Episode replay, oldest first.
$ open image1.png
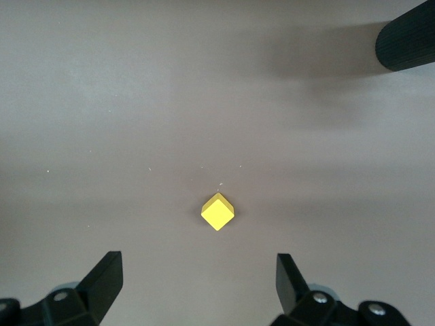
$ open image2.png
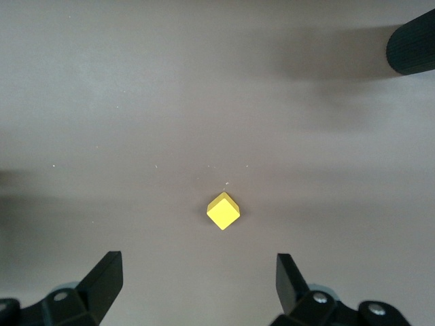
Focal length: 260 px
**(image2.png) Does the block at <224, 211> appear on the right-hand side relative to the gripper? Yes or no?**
Yes.

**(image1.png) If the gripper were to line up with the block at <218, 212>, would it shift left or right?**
right

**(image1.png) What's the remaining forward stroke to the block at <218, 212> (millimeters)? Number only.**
353

